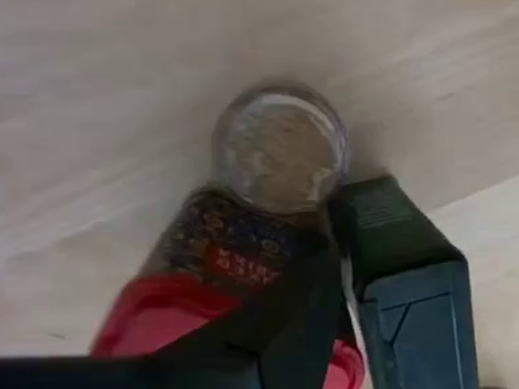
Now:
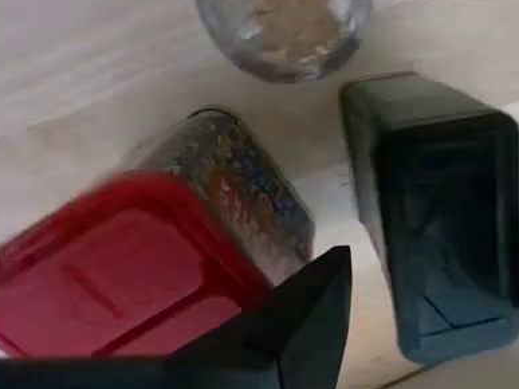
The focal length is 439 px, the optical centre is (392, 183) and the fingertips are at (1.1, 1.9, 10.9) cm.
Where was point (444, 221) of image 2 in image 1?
[411, 330]
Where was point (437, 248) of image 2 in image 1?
[407, 353]
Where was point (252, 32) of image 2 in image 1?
[251, 182]
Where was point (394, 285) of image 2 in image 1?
[376, 384]
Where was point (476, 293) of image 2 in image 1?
[440, 383]
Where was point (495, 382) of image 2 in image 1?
out of view
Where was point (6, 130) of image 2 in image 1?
[38, 244]
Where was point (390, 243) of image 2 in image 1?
[371, 353]
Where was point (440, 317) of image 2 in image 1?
out of view
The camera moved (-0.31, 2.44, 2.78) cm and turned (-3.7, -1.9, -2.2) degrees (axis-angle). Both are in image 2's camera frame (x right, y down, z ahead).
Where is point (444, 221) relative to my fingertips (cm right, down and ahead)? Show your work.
Same point in image 1: (411, 330)
Lens distortion: small
Without the rotation = (411, 330) rotated by (3.7, 1.9, 2.2) degrees = (420, 300)
Disparity in y = 300 − 221 = 79 px
Pixels from centre = 300 − 183 = 117 px
Depth = (focal length × move down − pixels from centre × move ahead) / disparity = (439 × 2.44 − 117 × 2.78) / 79 = (1071.16 − 325.26) / 79 = 745.9 / 79 = 9.4 cm
Right of the camera = (x − centre x) × depth / focal length = (444 − 392) × 9.4 / 439 = 1.1 cm
Down from the camera = (y − centre y) × depth / focal length = (221 − 183) × 9.4 / 439 = 0.8 cm
From the fingertips = (right, down, depth) − fingertips = (1.1, 0.8, 9.4) − (1.1, 1.9, 10.9) = (0.0, -1.1, -1.5) cm
Between the fingers? maybe
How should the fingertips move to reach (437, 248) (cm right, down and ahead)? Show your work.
Same point in image 1: (407, 353)
Lens distortion: small
Without the rotation = (407, 353) rotated by (3.7, 1.9, 2.2) degrees = (415, 322)
Disparity in y = 322 − 248 = 74 px
Pixels from centre = 322 − 183 = 139 px
Depth = (focal length × move down − pixels from centre × move ahead) / disparity = (439 × 2.44 − 139 × 2.78) / 74 = (1071.16 − 386.42) / 74 = 684.74 / 74 = 9.3 cm
Right of the camera = (x − centre x) × depth / focal length = (437 − 392) × 9.3 / 439 = 1.0 cm
Down from the camera = (y − centre y) × depth / focal length = (248 − 183) × 9.3 / 439 = 1.4 cm
From the fingertips = (right, down, depth) − fingertips = (1.0, 1.4, 9.3) − (1.1, 1.9, 10.9) = (-0.1, -0.5, -1.6) cm
Between the fingers? maybe
